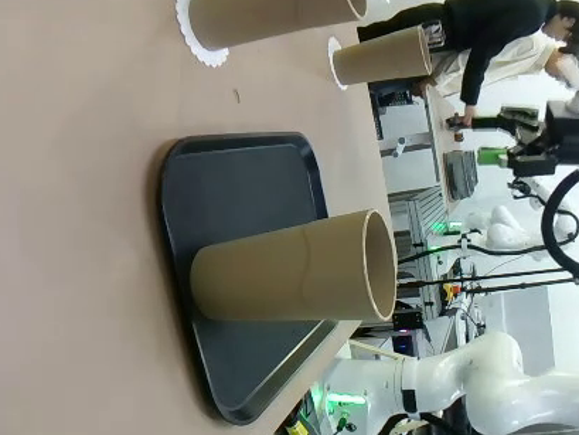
Do you know how wide the tray cup is?
1: 16.0cm
2: 1.5cm
3: 3.3cm
4: 7.3cm
Answer: 4
I'm curious how long the tray cup is.
1: 17.1cm
2: 10.5cm
Answer: 1
